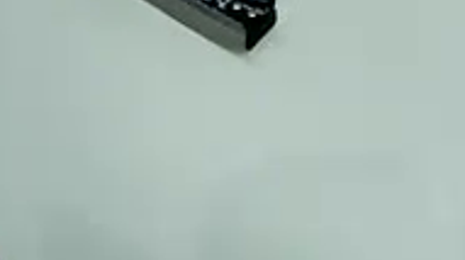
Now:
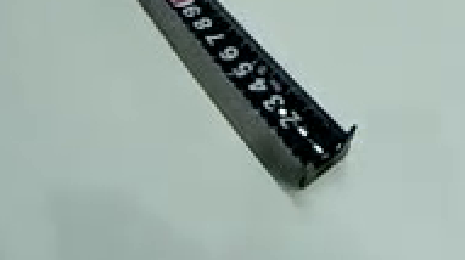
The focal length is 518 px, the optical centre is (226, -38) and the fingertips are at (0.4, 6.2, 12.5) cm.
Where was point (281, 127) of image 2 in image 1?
[220, 8]
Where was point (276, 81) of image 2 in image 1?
out of view
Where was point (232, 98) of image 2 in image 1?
[179, 2]
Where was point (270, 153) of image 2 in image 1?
[218, 36]
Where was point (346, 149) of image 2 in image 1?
[276, 12]
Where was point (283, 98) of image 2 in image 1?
out of view
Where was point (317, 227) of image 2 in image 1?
[269, 75]
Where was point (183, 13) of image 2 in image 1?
out of view
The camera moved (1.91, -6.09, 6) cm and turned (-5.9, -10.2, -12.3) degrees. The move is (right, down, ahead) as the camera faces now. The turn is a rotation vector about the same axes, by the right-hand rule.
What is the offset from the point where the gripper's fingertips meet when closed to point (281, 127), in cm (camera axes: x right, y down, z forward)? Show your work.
Match in image 1: (220, 8)
Lens distortion: small
With the camera's turn undone = (220, 8) rotated by (5.9, 10.2, 12.3) degrees = (308, -37)
Parallax in y = -37 - 127 = -164 px
Pixels from centre = -37 - (-38) = 1 px
Depth = (focal length * move down - pixels from centre * move ahead) / parallax = (518 * (-6.09) - 1 * 6) / (-164) = (-3154.62 - 6) / (-164) = -3160.62 / (-164) = 19.3 cm
Right of the camera ~ 2.1 cm
Down from the camera ~ 6.4 cm
Offset = (right, down, depth) - fingertips = (2.1, 6.4, 19.3) - (0.4, 6.2, 12.5) = (1.7, 0.2, 6.8) cm
Is that point where the fingertips would close? no
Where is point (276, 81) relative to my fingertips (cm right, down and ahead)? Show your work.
Match in image 1: out of view, so can't triangulate
Estimated depth ~ 19.9 cm
Right of the camera = (x - centre x) * depth / focal length = (276 - 226) * 19.9 / 518 = 1.9 cm
Down from the camera = (y - centre y) * depth / focal length = (81 - (-38)) * 19.9 / 518 = 4.6 cm
Offset = (right, down, depth) - fingertips = (1.9, 4.6, 19.9) - (0.4, 6.2, 12.5) = (1.5, -1.6, 7.4) cm
Is that point where the fingertips would close? no
